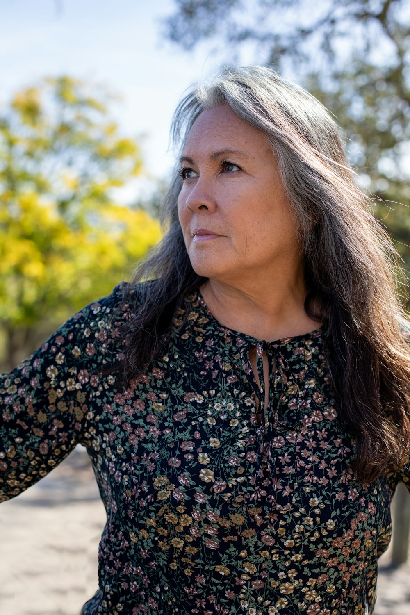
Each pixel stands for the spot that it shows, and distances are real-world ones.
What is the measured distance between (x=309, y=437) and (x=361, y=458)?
152mm

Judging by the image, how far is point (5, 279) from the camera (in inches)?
421

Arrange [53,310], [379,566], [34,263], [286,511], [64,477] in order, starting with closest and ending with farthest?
[286,511]
[379,566]
[64,477]
[34,263]
[53,310]

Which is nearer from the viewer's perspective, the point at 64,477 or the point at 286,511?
the point at 286,511

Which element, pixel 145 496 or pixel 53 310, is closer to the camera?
pixel 145 496

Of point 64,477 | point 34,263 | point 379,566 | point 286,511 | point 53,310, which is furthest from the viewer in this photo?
point 53,310

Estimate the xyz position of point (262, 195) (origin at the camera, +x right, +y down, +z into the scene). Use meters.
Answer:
(0.17, -0.33, 1.59)

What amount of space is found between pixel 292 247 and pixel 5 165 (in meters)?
10.7

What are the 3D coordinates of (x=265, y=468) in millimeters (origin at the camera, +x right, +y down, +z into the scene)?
(167, 440, 1477)

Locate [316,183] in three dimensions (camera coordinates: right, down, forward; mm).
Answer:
(344, -382, 1662)

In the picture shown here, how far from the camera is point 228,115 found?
1.62 metres

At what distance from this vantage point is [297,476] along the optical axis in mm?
1489

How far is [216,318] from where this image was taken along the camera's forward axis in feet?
5.68

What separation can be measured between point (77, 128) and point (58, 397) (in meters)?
11.6

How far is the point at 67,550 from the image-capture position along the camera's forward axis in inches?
137

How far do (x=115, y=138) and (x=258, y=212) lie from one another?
1150 cm

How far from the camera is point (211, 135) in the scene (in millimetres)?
1611

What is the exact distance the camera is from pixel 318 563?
1464 millimetres

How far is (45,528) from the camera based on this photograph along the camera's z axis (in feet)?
12.3

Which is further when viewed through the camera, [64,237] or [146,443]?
[64,237]

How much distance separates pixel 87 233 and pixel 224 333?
394 inches

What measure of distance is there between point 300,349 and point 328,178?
0.55 metres

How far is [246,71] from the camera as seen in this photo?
171 centimetres
